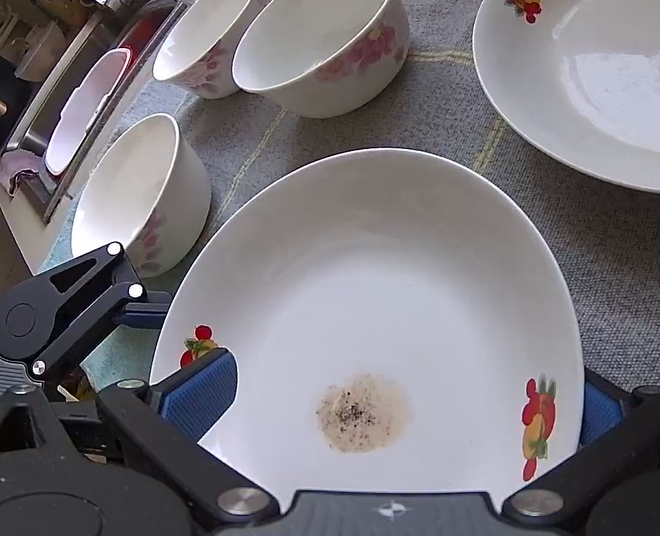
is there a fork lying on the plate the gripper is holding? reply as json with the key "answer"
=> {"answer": "no"}
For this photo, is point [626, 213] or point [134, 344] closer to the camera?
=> Between point [626, 213] and point [134, 344], the lens is nearest to point [626, 213].
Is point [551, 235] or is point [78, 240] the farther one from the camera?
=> Of point [551, 235] and point [78, 240], the one sitting further away is point [78, 240].
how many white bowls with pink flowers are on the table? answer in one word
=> three
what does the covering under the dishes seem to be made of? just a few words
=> grey woven fabric
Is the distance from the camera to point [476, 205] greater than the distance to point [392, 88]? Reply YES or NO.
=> NO
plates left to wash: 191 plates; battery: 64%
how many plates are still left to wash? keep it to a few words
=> 191 plates
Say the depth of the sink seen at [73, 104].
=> The distance between the camera and the sink seen at [73, 104] comes out to 69.6 cm.
